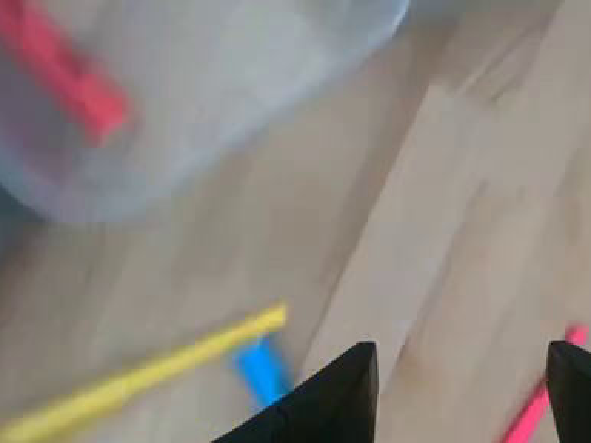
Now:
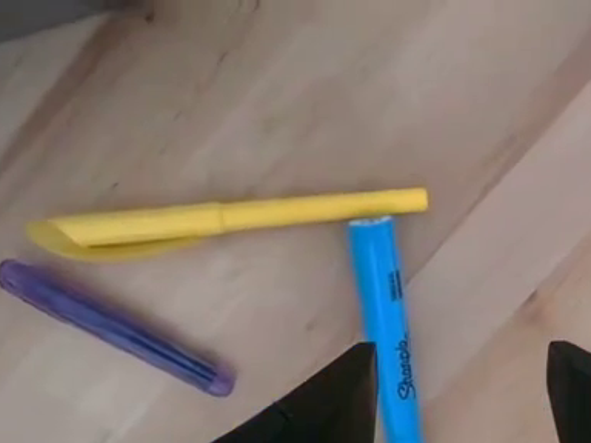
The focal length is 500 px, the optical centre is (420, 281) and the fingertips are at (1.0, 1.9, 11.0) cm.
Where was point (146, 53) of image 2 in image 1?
[30, 286]
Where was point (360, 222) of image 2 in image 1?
[239, 350]
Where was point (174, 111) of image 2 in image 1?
[66, 314]
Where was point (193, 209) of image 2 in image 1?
[103, 386]
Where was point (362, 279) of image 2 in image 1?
[256, 389]
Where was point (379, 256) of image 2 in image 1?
[262, 368]
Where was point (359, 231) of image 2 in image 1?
[242, 356]
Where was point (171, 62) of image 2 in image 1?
[51, 285]
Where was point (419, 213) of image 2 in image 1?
[281, 329]
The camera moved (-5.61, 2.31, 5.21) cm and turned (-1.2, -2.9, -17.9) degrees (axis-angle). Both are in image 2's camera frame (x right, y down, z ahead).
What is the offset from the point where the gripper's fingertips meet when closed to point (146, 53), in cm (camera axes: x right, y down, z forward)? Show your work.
In image 1: (30, 286)
Lens distortion: small
Without the rotation = (30, 286) rotated by (1.2, 2.9, 17.9) degrees = (86, 163)
Shift in y = 163 - 53 = 110 px
Pixels from centre = 163 - 281 = -118 px
Depth = (focal length * move down - pixels from centre * move ahead) / shift = (500 * 2.31 - (-118) * 5.21) / 110 = (1155 - (-614.78)) / 110 = 1769.78 / 110 = 16.1 cm
Right of the camera: about -8.9 cm
Down from the camera: about -7.5 cm
From the fingertips = (right, down, depth) - fingertips = (-8.9, -7.5, 16.1) - (1.0, 1.9, 11.0) = (-9.9, -9.4, 5.1) cm
Between the fingers? no
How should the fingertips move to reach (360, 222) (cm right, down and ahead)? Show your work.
In image 1: (239, 350)
Lens distortion: small
Without the rotation = (239, 350) rotated by (1.2, 2.9, 17.9) degrees = (256, 285)
Shift in x = 256 - 360 = -104 px
Pixels from centre = 256 - 420 = -164 px
Depth = (focal length * move right - pixels from centre * move ahead) / shift = (500 * (-5.61) - (-164) * 5.21) / (-104) = (-2805 - (-854.44)) / (-104) = -1950.56 / (-104) = 18.8 cm
Right of the camera = (x - centre x) * depth / focal length = (360 - 420) * 18.8 / 500 = -2.3 cm
Down from the camera = (y - centre y) * depth / focal length = (222 - 281) * 18.8 / 500 = -2.2 cm
From the fingertips = (right, down, depth) - fingertips = (-2.3, -2.2, 18.8) - (1.0, 1.9, 11.0) = (-3.3, -4.1, 7.8) cm
Between the fingers? no
